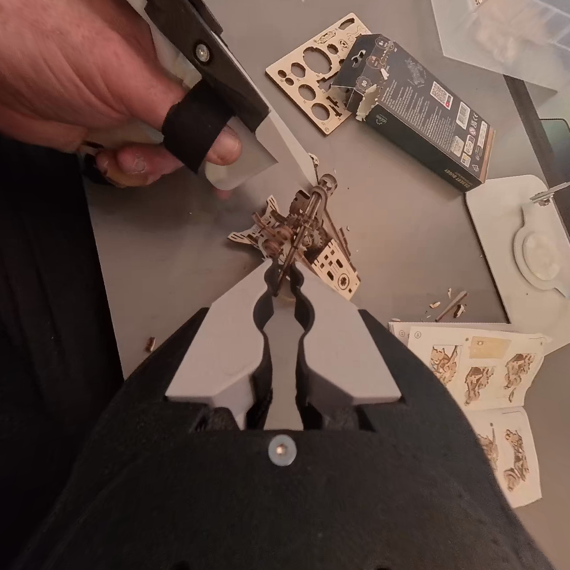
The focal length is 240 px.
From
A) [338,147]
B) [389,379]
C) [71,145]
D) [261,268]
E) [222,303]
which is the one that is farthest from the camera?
[338,147]

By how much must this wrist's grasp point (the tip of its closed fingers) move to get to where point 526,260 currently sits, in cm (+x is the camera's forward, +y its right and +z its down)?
(14.4, 29.8, -1.6)

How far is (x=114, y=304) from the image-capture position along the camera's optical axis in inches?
6.84

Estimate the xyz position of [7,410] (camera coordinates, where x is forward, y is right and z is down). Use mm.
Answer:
(138, -160, 73)

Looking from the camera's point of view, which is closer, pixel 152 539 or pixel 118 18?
pixel 152 539

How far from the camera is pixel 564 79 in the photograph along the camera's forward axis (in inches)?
15.37

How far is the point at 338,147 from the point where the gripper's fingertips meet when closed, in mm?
179

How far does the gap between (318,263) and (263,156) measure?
0.253 ft

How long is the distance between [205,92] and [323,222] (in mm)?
102

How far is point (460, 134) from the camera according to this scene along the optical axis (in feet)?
0.910

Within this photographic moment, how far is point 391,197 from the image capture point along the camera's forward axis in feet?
0.874

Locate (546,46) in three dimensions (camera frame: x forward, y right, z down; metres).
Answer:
(0.332, 0.364, -0.332)

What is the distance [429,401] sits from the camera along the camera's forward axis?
63 millimetres

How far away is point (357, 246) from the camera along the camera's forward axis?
0.796 feet

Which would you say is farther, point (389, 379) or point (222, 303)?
point (222, 303)

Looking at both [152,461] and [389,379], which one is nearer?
[152,461]

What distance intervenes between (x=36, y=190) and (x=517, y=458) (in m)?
0.485

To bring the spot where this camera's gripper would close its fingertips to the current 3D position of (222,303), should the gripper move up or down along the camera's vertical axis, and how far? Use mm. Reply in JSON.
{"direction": "down", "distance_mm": 22}

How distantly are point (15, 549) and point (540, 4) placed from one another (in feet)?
2.191

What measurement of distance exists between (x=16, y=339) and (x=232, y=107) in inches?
7.64

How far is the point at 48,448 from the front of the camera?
147mm

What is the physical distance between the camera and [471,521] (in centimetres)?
4.1

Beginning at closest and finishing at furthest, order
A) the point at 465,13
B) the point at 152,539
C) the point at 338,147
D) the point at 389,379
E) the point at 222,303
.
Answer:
the point at 152,539 → the point at 389,379 → the point at 222,303 → the point at 338,147 → the point at 465,13

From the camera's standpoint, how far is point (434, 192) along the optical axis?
28.7 centimetres

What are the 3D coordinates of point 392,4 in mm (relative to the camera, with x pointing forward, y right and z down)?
(325, 146, -381)

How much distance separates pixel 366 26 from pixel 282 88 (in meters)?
0.175

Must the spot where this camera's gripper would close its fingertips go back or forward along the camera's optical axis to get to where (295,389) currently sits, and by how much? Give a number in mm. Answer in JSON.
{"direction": "forward", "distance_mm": 48}
